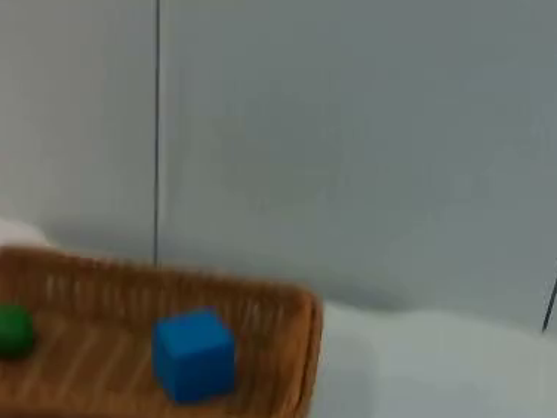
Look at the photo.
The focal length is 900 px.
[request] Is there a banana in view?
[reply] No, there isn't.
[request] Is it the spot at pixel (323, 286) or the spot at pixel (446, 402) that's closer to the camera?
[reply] the spot at pixel (446, 402)
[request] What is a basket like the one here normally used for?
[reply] It is normally used for holding or carrying things.
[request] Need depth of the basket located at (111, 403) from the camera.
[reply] 630 mm
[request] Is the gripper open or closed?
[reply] The gripper's fingers aren't visible here, so I can't tell whether it is open or closed.
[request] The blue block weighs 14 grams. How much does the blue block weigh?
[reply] The blue block weighs 14 grams.
